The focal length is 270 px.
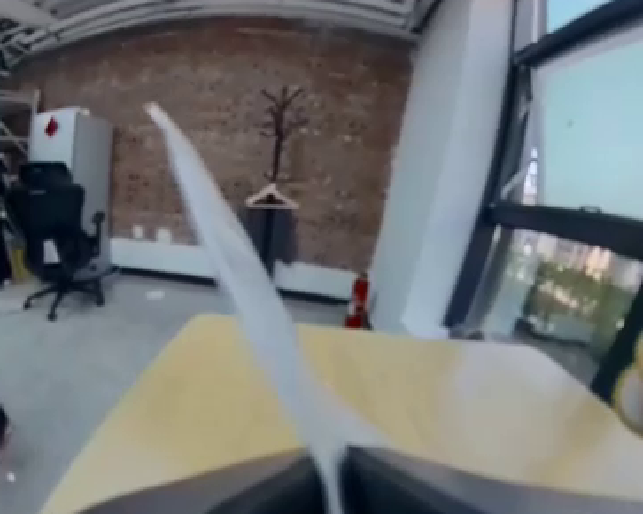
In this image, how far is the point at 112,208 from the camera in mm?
2383

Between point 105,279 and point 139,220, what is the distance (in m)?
0.662

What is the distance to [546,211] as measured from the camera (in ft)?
2.775

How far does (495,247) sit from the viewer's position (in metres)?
1.266

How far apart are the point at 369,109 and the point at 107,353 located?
264.5 centimetres

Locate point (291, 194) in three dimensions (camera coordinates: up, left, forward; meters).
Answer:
(0.561, 0.266, 2.395)

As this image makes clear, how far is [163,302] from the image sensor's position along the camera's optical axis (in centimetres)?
201.4

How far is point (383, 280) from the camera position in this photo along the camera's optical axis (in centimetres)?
193.7

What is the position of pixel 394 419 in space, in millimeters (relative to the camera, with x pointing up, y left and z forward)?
(-150, -68, 213)

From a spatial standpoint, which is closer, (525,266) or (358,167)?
(525,266)

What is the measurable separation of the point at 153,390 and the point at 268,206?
6.459ft

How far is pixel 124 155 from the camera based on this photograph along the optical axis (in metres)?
2.294

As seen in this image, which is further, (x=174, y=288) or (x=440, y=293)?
(x=174, y=288)

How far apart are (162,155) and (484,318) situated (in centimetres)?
290.2

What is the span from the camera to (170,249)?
247.0cm

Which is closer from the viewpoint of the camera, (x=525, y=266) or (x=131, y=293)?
(x=525, y=266)

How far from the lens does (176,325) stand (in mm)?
1693

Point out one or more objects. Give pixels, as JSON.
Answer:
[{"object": "thin bag", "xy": [271, 357]}]
